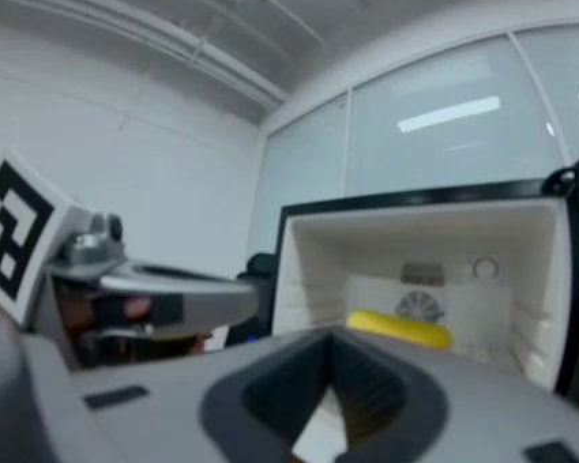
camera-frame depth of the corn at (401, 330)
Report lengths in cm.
around 23.3 cm
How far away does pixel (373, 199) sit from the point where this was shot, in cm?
around 23.9 cm
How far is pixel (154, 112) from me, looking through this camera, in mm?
around 1540 mm
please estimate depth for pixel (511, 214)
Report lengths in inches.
around 5.2 in
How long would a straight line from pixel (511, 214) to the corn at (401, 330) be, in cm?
around 19.6 cm
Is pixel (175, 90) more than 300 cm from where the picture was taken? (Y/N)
N
